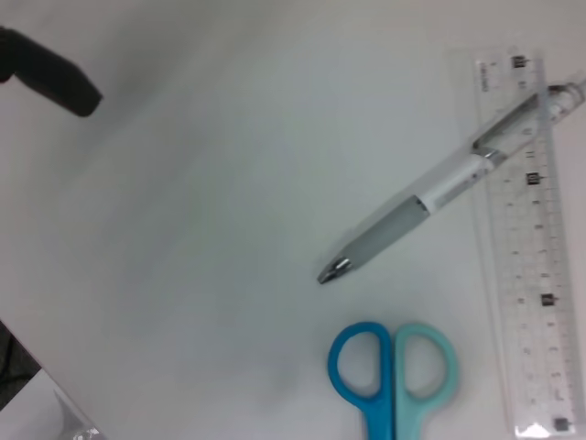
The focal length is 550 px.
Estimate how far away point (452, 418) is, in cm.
23.1
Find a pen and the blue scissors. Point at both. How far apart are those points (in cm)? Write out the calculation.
Pen: at (515, 128), depth ≈ 24.6 cm
Blue scissors: at (394, 419), depth ≈ 23.0 cm
Difference across the image ≈ 13.5 cm
Depth difference = 24.6 - 23.0 = 1.6 cm
Distance = √(difference across the image² + depth difference²) = √(13.5² + 1.6²) = 13.6 cm
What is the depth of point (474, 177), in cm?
23.9
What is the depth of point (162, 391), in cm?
24.6
